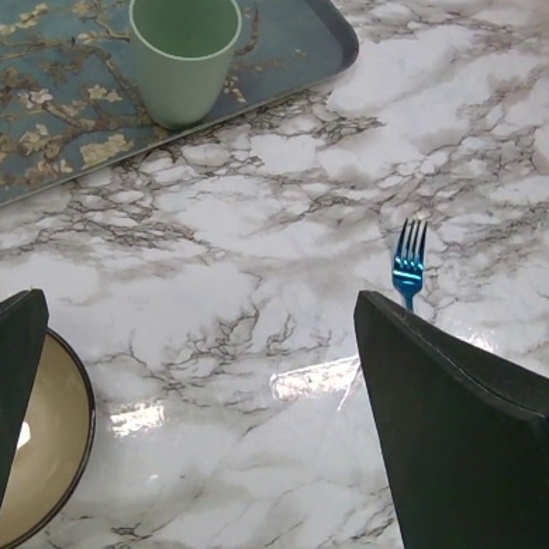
The tan bowl seen at (x=58, y=425) would fall on which page of a book spread, left or right, if the image is printed as-is? -> left
If this photo were flipped horizontally, which side would the tan bowl seen at (x=58, y=425) be on, right or left? -> right
